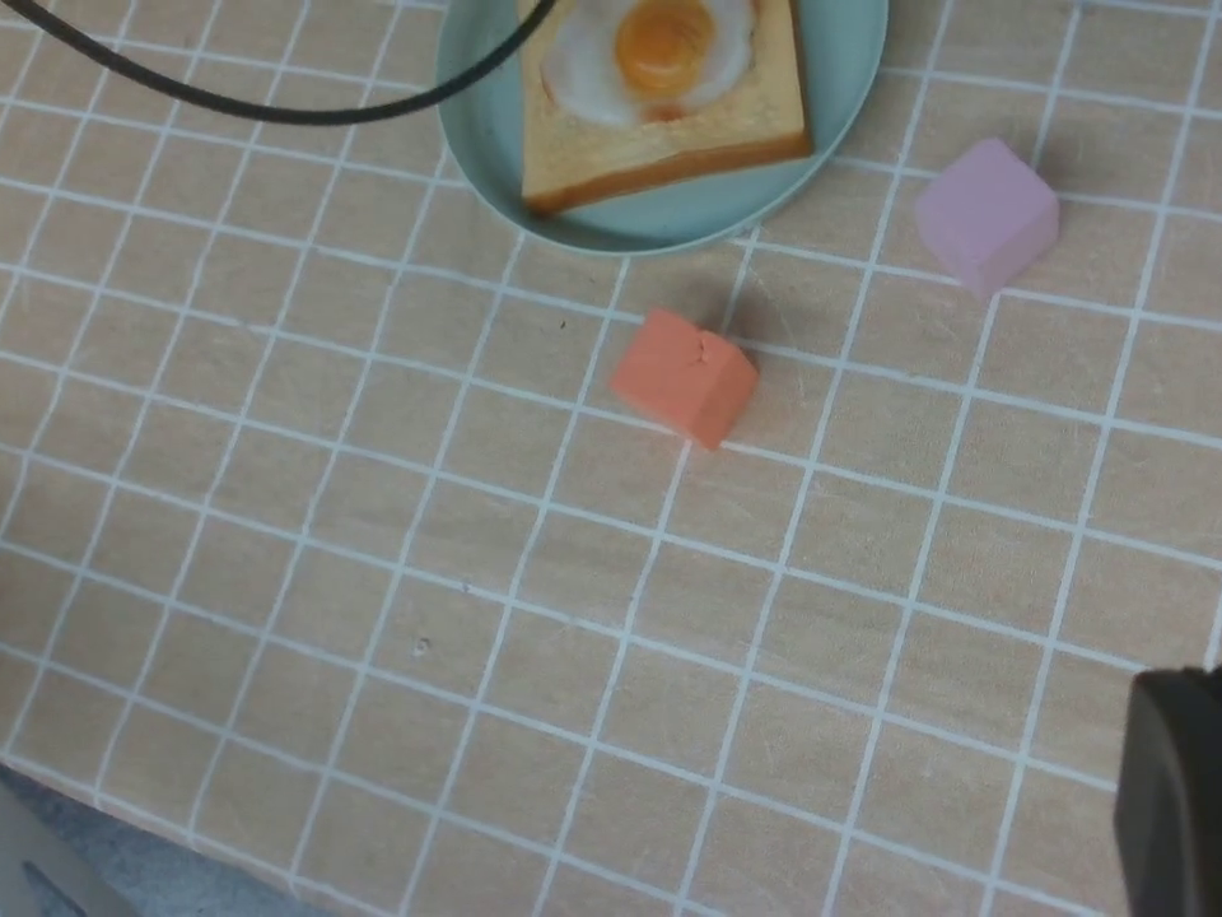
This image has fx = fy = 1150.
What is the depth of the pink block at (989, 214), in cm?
37.7
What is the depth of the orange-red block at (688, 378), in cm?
42.5
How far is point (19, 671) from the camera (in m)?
0.479
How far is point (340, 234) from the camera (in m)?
0.493
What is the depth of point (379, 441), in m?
0.464
